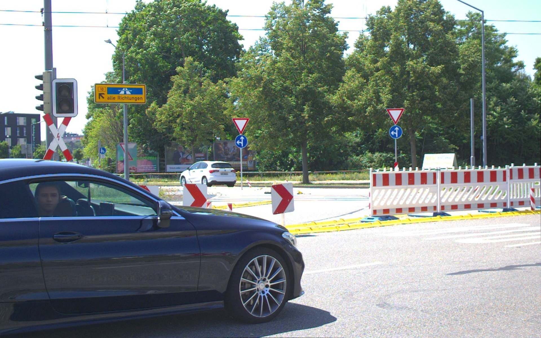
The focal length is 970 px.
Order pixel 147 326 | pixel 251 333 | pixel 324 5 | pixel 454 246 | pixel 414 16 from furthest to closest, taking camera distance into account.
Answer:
1. pixel 324 5
2. pixel 414 16
3. pixel 454 246
4. pixel 251 333
5. pixel 147 326

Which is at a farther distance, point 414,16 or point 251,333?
point 414,16

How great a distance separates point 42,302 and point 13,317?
0.23 meters

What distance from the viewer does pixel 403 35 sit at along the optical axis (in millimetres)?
55037

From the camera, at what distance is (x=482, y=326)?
8195 millimetres

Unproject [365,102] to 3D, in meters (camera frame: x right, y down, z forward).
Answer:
(5.55, -3.59, 55.14)

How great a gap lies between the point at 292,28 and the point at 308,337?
194 ft

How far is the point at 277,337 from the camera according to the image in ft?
25.5

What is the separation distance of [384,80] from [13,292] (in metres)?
50.7

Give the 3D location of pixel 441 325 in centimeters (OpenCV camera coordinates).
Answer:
(148, 136, 828)

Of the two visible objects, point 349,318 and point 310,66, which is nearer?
point 349,318

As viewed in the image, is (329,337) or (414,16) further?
(414,16)

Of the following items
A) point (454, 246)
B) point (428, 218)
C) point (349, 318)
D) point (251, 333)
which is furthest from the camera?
point (428, 218)

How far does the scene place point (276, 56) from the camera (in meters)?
62.6

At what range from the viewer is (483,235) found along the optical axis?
1675 centimetres

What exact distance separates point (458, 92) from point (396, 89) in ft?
11.5

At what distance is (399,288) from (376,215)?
11.3 meters

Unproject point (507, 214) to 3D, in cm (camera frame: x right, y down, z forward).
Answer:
(522, 106, 2111)

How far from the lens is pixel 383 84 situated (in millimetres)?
56723

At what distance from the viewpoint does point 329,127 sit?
59.5 metres

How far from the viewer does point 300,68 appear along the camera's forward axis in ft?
200

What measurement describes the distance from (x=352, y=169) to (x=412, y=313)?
6462cm

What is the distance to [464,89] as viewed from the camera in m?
54.0
